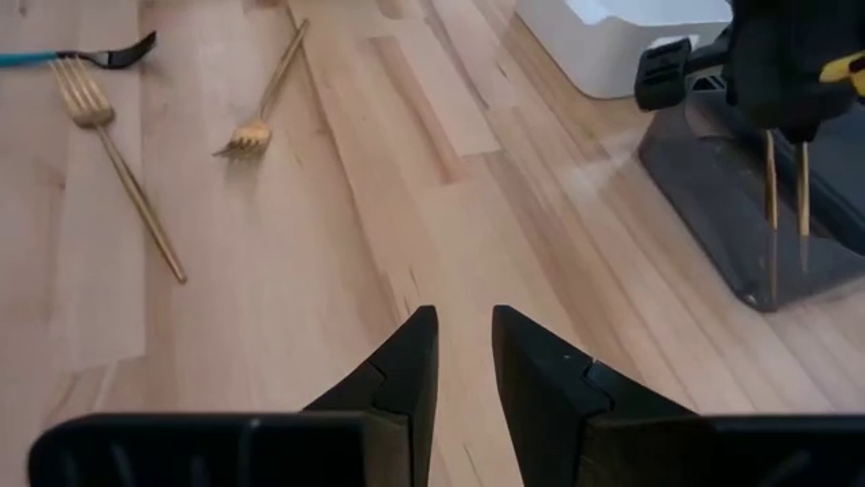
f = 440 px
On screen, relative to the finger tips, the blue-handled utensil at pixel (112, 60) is higher.
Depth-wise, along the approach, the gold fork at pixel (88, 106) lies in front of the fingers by 9.6 in.
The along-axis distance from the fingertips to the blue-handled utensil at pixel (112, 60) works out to 11.6 in.
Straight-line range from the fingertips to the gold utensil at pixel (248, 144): 11.2 in.
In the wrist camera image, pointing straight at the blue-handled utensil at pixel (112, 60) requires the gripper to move up.
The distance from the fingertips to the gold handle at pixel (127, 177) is 11.6 in.
